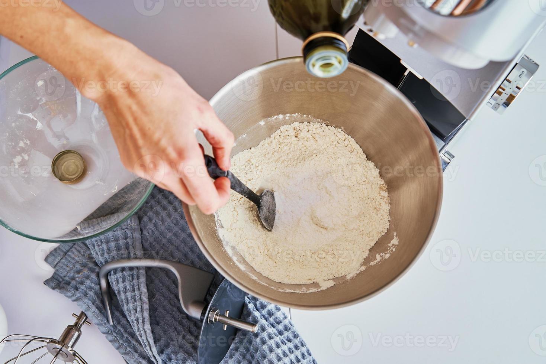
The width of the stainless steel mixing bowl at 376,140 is twenty-three centimetres.
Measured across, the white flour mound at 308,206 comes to sixteen centimetres.
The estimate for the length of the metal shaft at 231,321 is five centimetres.
